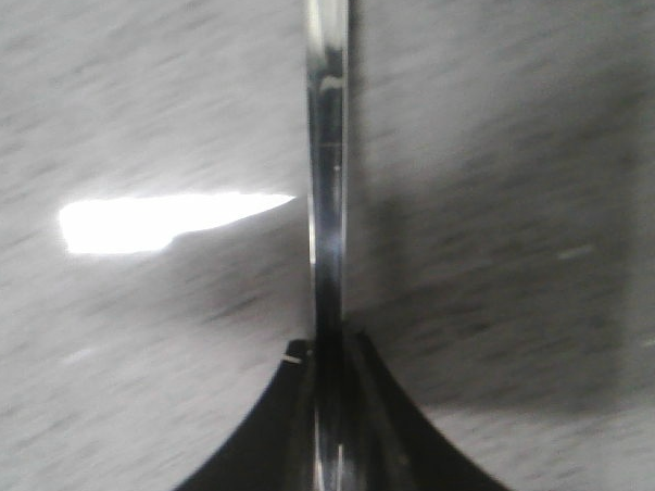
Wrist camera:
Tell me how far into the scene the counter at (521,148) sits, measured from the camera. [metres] 0.112
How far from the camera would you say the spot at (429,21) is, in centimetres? 10.6
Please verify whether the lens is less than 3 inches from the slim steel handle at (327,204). no
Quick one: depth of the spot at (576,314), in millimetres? 123
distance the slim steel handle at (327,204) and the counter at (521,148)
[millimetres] 42
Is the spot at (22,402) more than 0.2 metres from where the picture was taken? no
